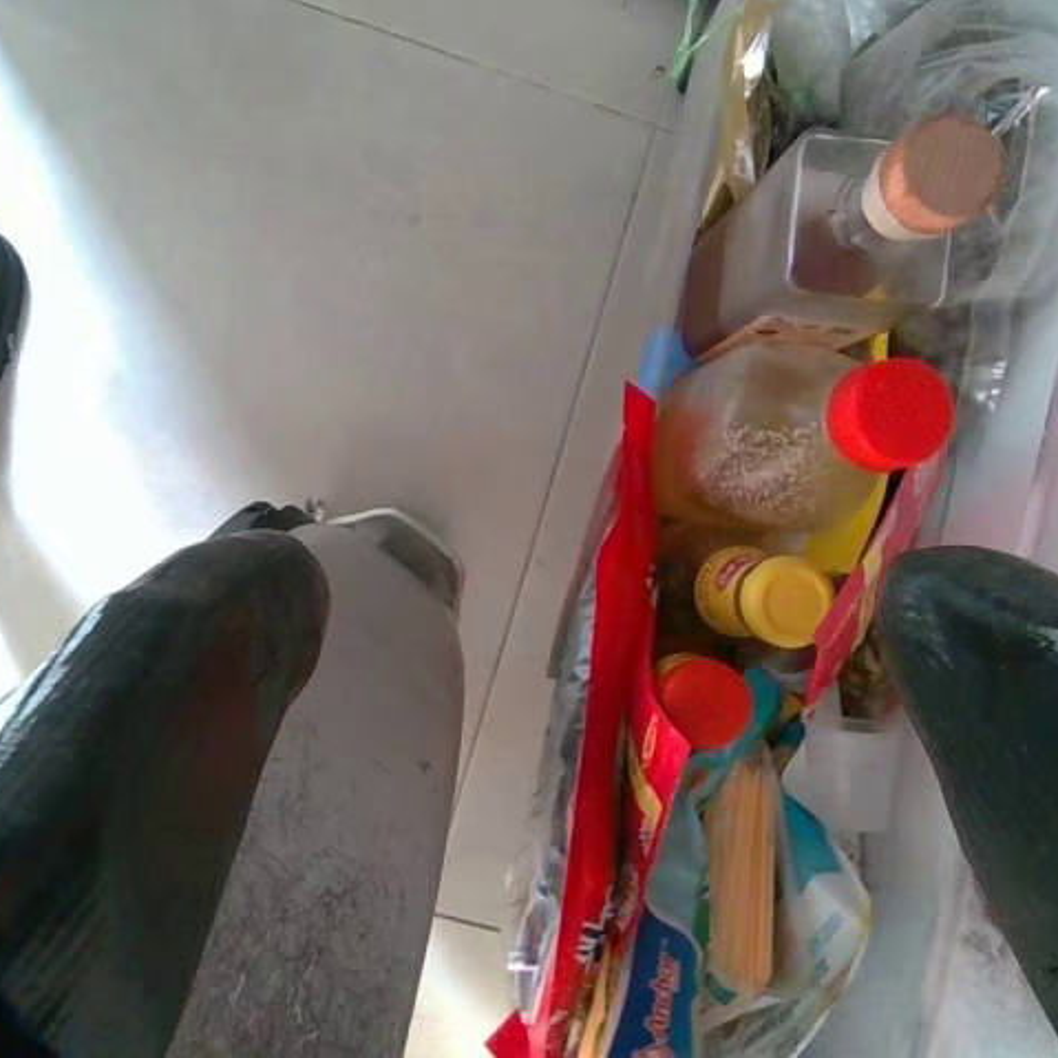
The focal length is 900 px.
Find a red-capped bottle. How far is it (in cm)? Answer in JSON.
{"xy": [889, 411], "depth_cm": 30.8}
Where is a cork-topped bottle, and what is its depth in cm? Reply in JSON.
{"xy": [939, 177], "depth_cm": 29.3}
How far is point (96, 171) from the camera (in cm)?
61.8
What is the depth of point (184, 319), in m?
0.62
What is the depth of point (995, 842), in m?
0.08
